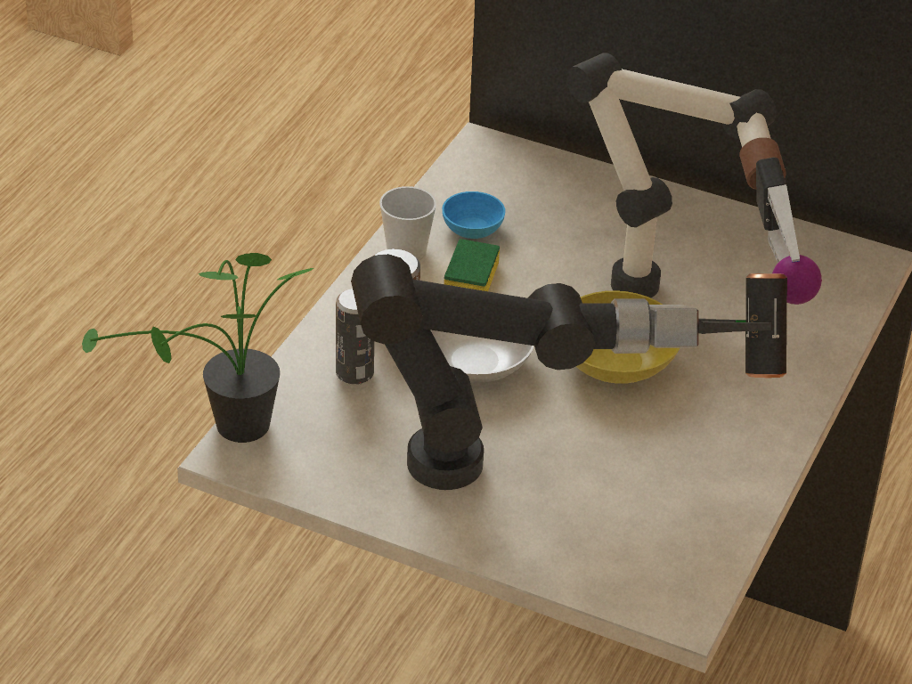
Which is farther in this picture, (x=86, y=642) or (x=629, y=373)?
(x=86, y=642)

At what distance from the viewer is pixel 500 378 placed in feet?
10.182

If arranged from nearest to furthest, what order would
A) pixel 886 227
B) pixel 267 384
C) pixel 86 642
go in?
1. pixel 267 384
2. pixel 886 227
3. pixel 86 642

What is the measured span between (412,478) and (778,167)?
0.658 m

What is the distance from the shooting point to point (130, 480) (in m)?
4.198

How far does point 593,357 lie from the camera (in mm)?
3182

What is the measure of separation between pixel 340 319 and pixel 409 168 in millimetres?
1974

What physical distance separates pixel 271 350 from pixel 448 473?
160.2 cm

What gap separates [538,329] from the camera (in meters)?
2.873

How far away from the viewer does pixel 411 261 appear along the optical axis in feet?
10.381

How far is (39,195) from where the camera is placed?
4.871m

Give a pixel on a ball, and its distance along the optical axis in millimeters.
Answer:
(800,279), 2988 millimeters

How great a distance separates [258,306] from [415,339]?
71.70 inches

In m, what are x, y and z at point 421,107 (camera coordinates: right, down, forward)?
(-0.079, -0.539, 5.185)

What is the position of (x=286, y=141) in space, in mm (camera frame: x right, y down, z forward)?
(-380, -450, 5062)

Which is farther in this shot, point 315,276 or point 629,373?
point 315,276

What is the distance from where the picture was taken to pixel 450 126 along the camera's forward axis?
5.128m

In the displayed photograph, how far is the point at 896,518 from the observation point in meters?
4.192
